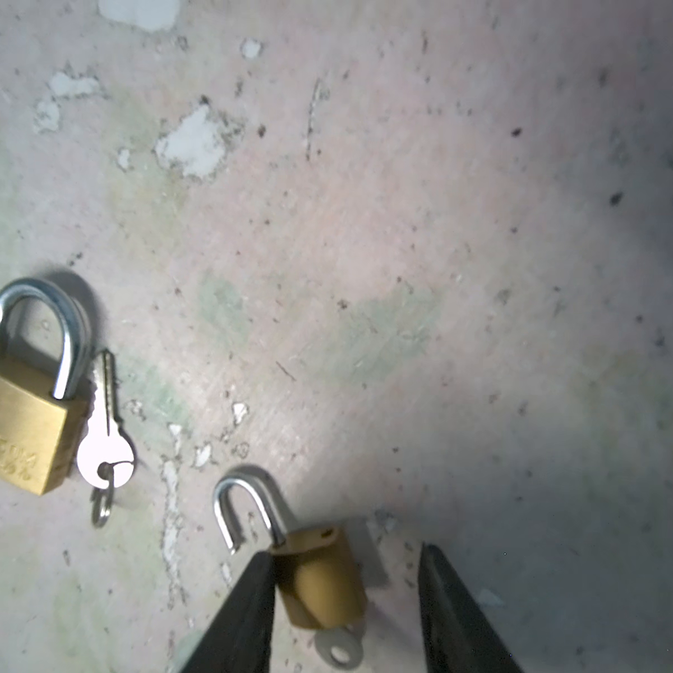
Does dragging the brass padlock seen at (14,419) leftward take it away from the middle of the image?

Yes

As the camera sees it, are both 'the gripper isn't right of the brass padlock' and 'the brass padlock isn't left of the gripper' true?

No

